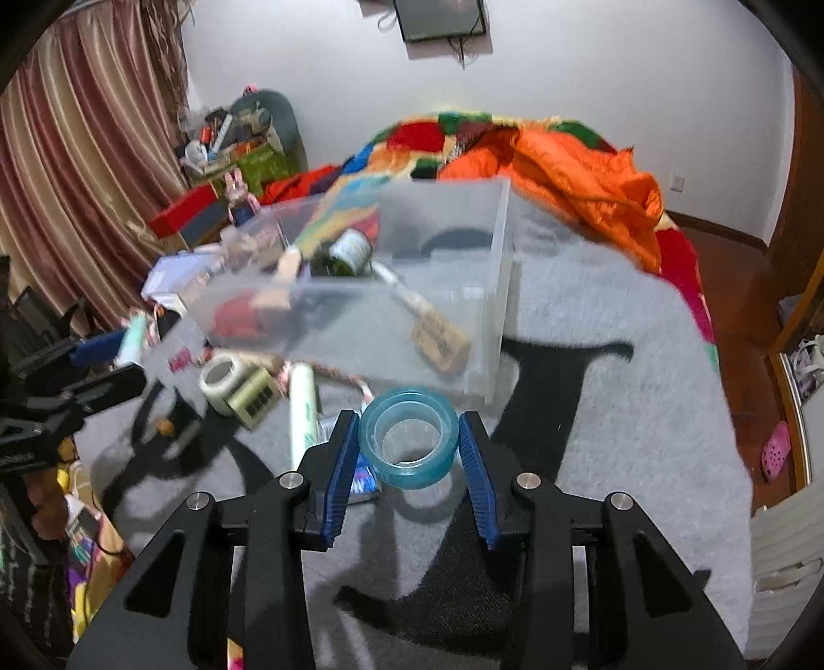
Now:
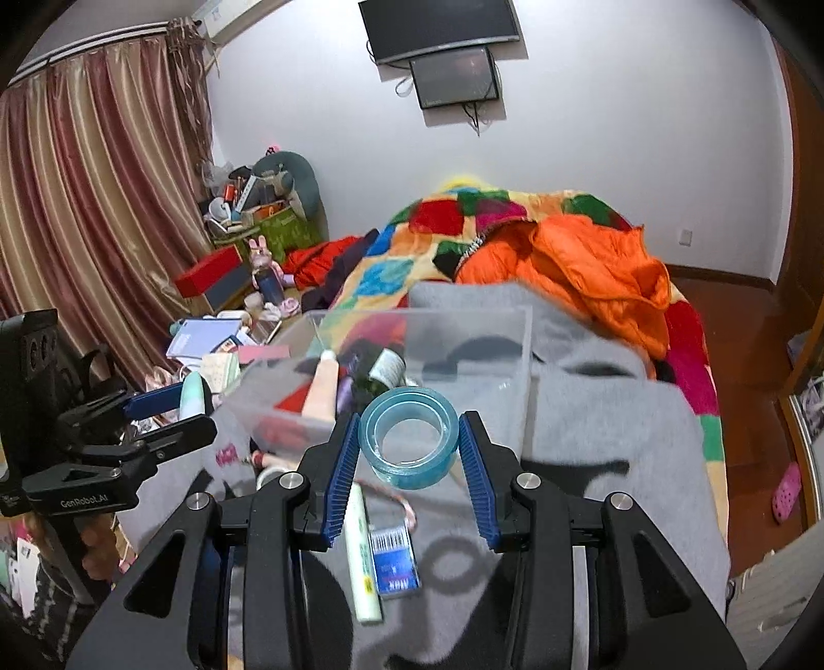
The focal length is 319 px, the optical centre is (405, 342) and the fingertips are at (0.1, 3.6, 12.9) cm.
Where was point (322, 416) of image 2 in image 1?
[276, 298]
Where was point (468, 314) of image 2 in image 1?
[442, 202]
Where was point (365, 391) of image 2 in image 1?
[326, 269]
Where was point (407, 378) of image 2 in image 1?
[375, 263]
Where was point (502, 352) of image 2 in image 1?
[480, 243]
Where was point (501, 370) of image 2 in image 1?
[479, 256]
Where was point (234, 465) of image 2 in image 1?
[187, 370]
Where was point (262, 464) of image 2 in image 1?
[212, 360]
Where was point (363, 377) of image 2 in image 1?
[324, 255]
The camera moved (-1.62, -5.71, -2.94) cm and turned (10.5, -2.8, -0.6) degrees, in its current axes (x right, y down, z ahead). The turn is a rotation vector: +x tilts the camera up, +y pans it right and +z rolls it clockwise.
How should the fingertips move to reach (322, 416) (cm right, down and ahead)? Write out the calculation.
Same point in image 1: (276, 298)
Lens distortion: too large to triangulate
Depth ≈ 26.9 cm
Right of the camera ≈ -7.3 cm
Down from the camera ≈ 6.5 cm
From the fingertips = (right, down, depth) - fingertips = (-7.3, 6.5, 26.9) - (0.1, 3.6, 12.9) = (-7.4, 2.9, 14.0) cm
Would closing now pinch that exact spot? no
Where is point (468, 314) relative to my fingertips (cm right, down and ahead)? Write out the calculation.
Same point in image 1: (442, 202)
Lens distortion: too large to triangulate
Depth ≈ 29.5 cm
Right of the camera ≈ 6.0 cm
Down from the camera ≈ -2.6 cm
From the fingertips = (right, down, depth) - fingertips = (6.0, -2.6, 29.5) - (0.1, 3.6, 12.9) = (5.9, -6.2, 16.6) cm
Would closing now pinch that exact spot? no
